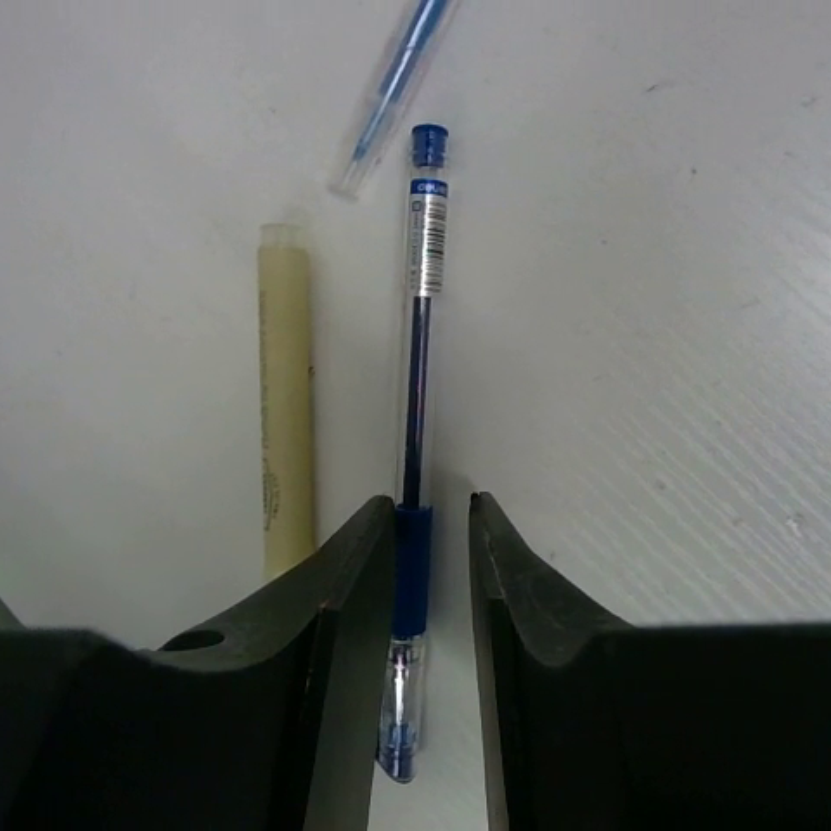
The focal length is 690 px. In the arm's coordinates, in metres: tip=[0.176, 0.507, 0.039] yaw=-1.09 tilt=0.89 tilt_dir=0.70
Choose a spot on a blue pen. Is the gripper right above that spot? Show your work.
Blue pen: pixel (409, 51)
Where the gripper would land: (447, 502)
Offset right in the image ≈ -0.005 m
Offset up in the image ≈ 0.103 m
Image right, in the arm's axes = (cos(yaw), sin(yaw)) = (cos(-1.09), sin(-1.09)) = (0.462, -0.887)
Image up, in the arm's axes = (-sin(yaw), cos(yaw)) = (0.887, 0.462)
Move = offset right · image right + offset up · image up = -0.005 · (0.462, -0.887) + 0.103 · (0.887, 0.462) = (0.089, 0.052) m
New position = tip + move = (0.176, 0.507) + (0.089, 0.052) = (0.265, 0.559) m
Length of the move = √(0.089² + 0.052²) = 0.103 m
Lined up (within 0.02 m)? 0.103 ≥ 0.02, so no
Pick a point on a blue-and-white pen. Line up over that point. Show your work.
Blue-and-white pen: pixel (402, 708)
Where the gripper would land: (447, 502)
Offset right in the image ≈ -0.012 m
Offset up in the image ≈ -0.049 m
Image right, in the arm's axes = (cos(yaw), sin(yaw)) = (cos(-1.09), sin(-1.09)) = (0.462, -0.887)
Image up, in the arm's axes = (-sin(yaw), cos(yaw)) = (0.887, 0.462)
Move = offset right · image right + offset up · image up = -0.012 · (0.462, -0.887) + (-0.049) · (0.887, 0.462) = (-0.049, -0.012) m
New position = tip + move = (0.176, 0.507) + (-0.049, -0.012) = (0.127, 0.495) m
Length of the move = √((-0.049)² + (-0.012)²) = 0.050 m
Already lined up (within 0.02 m)? 0.050 ≥ 0.02, so no
